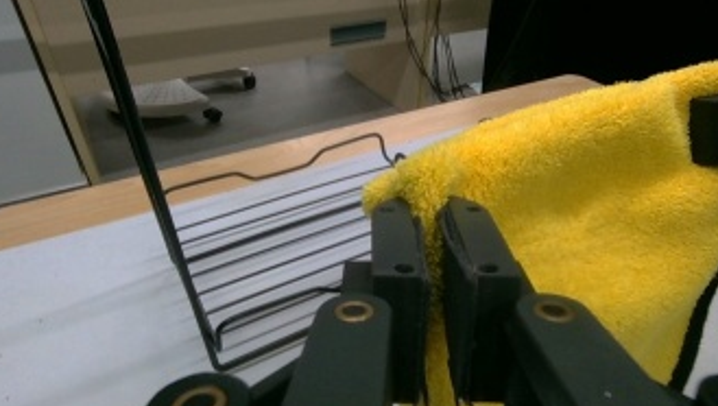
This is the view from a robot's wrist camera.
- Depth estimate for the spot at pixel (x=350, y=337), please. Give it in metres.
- 0.065 metres
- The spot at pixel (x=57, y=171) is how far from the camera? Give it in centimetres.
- 131.9 centimetres
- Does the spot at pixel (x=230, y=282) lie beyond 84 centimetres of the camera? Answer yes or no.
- no
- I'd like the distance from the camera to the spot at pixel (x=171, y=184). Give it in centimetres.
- 47.9 centimetres
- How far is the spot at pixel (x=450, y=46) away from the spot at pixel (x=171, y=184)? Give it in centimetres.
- 148.7 centimetres
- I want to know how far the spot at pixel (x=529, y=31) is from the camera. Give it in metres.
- 1.556 metres
